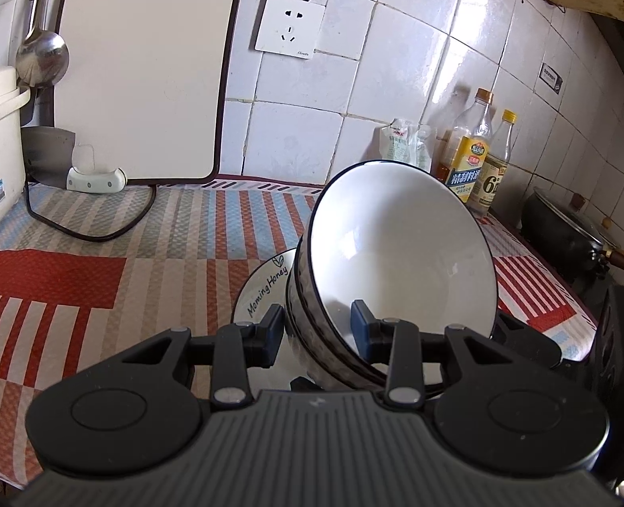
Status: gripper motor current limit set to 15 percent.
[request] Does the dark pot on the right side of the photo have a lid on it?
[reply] Yes, it does.
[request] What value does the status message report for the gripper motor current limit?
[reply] The gripper motor current limit is set to 15 percent.
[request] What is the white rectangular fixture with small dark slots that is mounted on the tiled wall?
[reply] An electrical outlet.
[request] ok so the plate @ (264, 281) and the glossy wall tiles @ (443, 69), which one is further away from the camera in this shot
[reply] Looks like the glossy wall tiles.
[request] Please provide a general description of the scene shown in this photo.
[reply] The photo shows a kitchen counter covered with a patterned cloth in red, white, beige and blue, set against a white tiled wall. A black gripper in the foreground is positioned at a stack of white bowls with dark rims, beside a plate with writing on it. Two bottles, a dark lidded pot and a white board with a dark edge are also visible.
